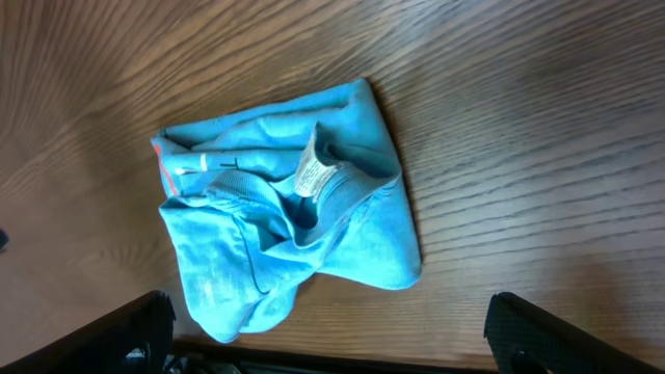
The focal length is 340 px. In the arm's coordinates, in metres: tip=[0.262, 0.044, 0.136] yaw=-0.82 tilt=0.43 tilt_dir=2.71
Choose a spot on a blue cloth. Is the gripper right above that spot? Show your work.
Blue cloth: at (257, 237)
Going straight down, the gripper lands at: (423, 122)
Error right in the image ≈ -0.092 m
Error up in the image ≈ -0.078 m
Image right, in the arm's axes = (cos(yaw), sin(yaw)) = (cos(-0.82), sin(-0.82)) = (0.682, -0.731)
Image up, in the arm's axes = (-sin(yaw), cos(yaw)) = (0.731, 0.682)
Move = error right * image right + error up * image up = -0.092 * (0.682, -0.731) + (-0.078) * (0.731, 0.682) = (-0.120, 0.014) m
New position = tip + move = (0.262, 0.044) + (-0.120, 0.014) = (0.142, 0.058) m
Length of the move = sqrt((-0.120)^2 + 0.014^2) = 0.121 m
Lined up (within 0.02 m)? 0.121 >= 0.02, so no
